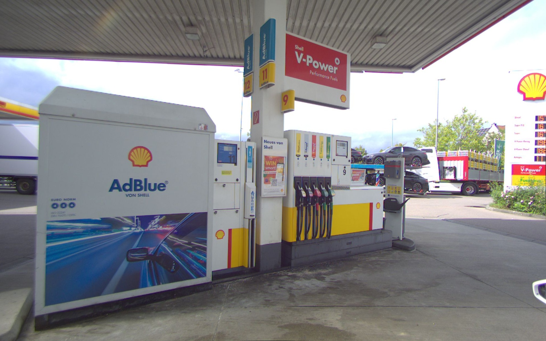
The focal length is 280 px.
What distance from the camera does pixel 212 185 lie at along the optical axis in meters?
3.77

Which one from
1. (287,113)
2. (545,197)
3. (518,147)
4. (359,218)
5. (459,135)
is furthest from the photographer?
(459,135)

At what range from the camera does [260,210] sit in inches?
165

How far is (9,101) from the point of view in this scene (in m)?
18.3

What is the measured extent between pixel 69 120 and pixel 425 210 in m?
12.9

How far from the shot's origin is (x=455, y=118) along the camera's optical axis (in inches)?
2371

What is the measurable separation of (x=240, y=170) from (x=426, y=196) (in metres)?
19.8

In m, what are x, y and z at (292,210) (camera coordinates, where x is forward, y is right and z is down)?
(4.42, 0.27, 0.57)

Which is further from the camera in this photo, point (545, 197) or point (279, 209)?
point (545, 197)

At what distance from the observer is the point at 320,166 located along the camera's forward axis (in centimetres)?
479

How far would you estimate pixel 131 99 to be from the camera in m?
3.13

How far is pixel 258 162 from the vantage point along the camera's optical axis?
13.6 ft

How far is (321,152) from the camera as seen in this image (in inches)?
189

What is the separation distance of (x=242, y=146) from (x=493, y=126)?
75.1 meters

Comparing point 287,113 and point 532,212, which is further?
point 532,212

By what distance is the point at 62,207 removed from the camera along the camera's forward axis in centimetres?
276

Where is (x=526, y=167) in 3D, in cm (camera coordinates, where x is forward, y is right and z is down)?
(1473, 1321, -25)

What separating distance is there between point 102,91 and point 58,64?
0.42 meters

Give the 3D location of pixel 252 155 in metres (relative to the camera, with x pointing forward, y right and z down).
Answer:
(4.16, -0.34, -0.25)

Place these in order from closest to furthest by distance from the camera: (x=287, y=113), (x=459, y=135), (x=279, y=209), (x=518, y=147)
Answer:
1. (x=287, y=113)
2. (x=279, y=209)
3. (x=518, y=147)
4. (x=459, y=135)

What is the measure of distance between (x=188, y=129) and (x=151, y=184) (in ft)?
2.53

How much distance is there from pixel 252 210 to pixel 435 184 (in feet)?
78.0

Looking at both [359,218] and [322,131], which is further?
[359,218]
